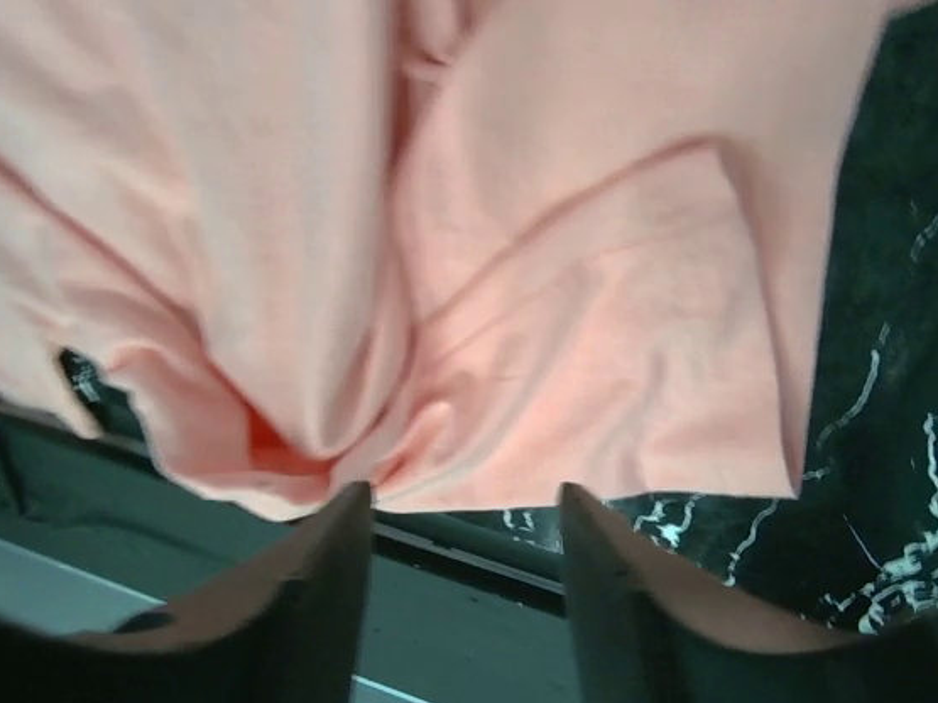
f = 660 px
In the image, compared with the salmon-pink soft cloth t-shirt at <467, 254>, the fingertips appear lower.
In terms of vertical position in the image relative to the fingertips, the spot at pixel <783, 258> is further up.
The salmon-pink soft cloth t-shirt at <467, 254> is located 11.5 centimeters from the end effector's fingertips.
